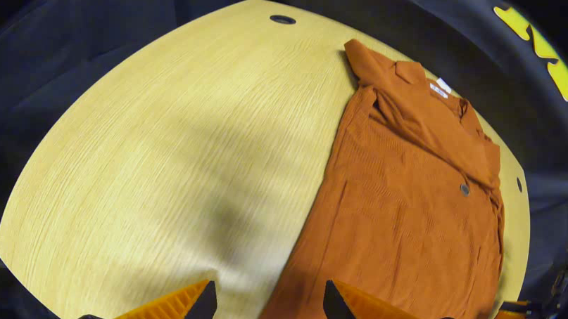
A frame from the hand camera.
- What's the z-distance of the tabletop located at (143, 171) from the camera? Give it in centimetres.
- Maybe 20 centimetres.
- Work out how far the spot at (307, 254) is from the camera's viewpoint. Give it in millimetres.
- Approximately 195 millimetres.
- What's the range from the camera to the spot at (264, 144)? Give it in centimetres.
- Its depth is about 25 centimetres.
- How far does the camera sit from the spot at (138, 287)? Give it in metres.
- Approximately 0.14 metres.
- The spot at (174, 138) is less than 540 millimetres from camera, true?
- yes
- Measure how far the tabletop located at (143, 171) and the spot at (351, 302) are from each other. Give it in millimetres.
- Around 222 millimetres, point to point.
